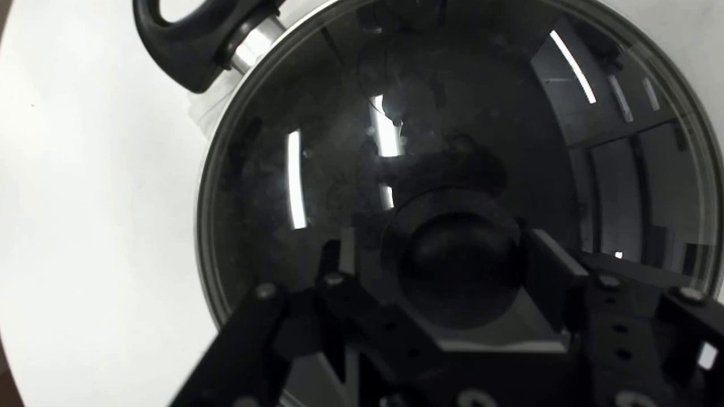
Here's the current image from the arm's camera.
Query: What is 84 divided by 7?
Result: 12
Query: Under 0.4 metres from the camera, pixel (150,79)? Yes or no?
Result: Yes.
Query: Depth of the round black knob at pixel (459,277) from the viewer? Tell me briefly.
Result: About 0.157 metres.
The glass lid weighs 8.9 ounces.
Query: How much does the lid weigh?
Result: 8.9 ounces
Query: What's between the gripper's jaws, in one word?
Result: Knob
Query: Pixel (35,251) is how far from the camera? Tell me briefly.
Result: The camera is 0.344 metres from pixel (35,251).
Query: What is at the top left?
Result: It is a black handle with a shiny metal collar.
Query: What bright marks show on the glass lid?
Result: white streaks of reflected light
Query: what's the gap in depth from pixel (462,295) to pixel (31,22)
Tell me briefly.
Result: 0.153 metres farther.
